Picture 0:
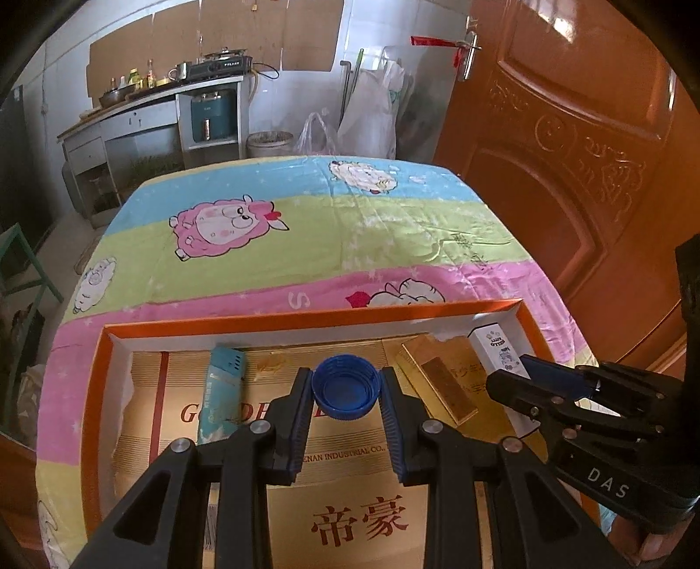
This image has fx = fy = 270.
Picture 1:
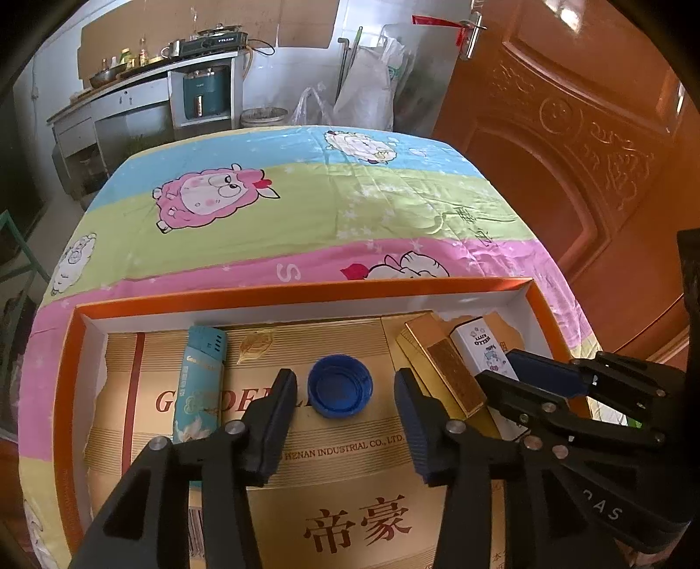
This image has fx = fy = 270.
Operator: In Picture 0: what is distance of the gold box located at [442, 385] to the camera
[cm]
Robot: Around 14.1 cm.
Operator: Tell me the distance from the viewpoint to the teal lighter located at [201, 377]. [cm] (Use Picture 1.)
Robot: I'd say 11.0 cm.
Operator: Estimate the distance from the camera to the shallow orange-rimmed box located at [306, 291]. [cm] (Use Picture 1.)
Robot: Depth: 12.9 cm.
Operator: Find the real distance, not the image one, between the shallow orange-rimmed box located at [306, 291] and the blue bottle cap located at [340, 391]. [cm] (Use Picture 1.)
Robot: Close to 5.0 cm.
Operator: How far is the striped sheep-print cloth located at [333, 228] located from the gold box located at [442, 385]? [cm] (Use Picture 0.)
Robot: Estimated: 17.5 cm.
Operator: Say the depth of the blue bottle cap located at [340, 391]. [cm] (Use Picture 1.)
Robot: Close to 12.4 cm.
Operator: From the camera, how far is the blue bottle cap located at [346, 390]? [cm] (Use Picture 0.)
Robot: Depth: 12.0 cm.
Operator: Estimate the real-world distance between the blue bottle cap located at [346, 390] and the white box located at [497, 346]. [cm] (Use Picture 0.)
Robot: roughly 10.1 cm
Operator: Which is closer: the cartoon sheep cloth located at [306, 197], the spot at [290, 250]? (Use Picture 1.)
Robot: It looks like the spot at [290, 250] is nearer.
